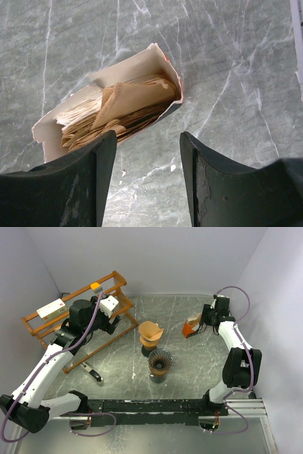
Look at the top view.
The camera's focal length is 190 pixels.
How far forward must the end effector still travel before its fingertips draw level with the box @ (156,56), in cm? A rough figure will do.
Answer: The approach-axis offset between the TCP and the box @ (156,56) is 6 centimetres.
